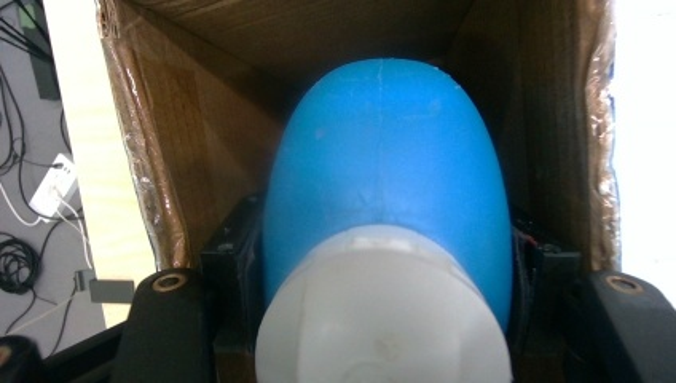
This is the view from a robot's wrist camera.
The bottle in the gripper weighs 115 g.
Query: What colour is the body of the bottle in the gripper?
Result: Blue
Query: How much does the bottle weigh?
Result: The bottle weighs 115 g.
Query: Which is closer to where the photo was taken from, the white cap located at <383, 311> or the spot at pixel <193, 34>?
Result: The white cap located at <383, 311>.
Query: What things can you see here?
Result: Plastic bottle, cardboard box, gripper, cables, power strip
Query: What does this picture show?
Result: A robot gripper is holding a rounded plastic container over an open cardboard box, with cables on the floor to the left.
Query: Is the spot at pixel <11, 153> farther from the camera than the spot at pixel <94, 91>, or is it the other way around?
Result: The spot at pixel <11, 153>.
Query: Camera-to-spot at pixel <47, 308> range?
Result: About 115.9 cm.
